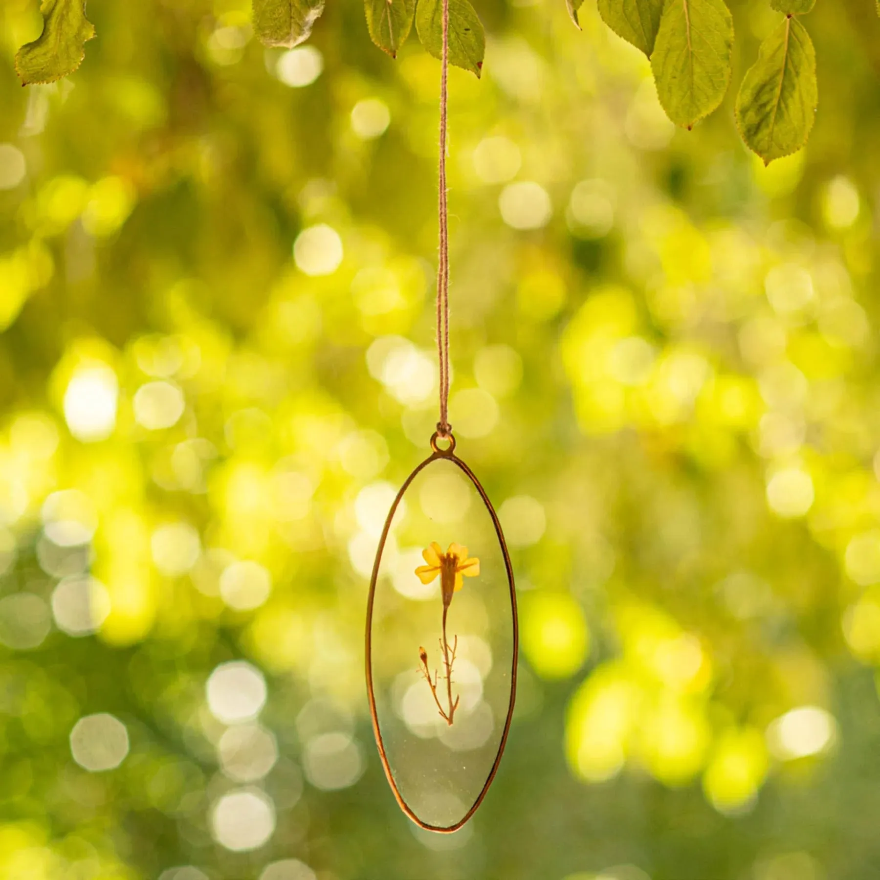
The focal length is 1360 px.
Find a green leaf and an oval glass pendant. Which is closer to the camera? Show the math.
Green leaf: at (779, 94), depth ≈ 38.7 cm
Oval glass pendant: at (440, 642), depth ≈ 44.9 cm
Comparison: 38.7 < 44.9
Answer: green leaf
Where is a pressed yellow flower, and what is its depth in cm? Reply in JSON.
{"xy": [448, 567], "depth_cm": 44.1}
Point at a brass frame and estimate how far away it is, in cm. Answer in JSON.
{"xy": [369, 627], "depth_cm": 45.4}
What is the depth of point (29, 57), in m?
0.377
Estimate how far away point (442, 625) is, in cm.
44.7
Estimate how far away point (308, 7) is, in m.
0.391
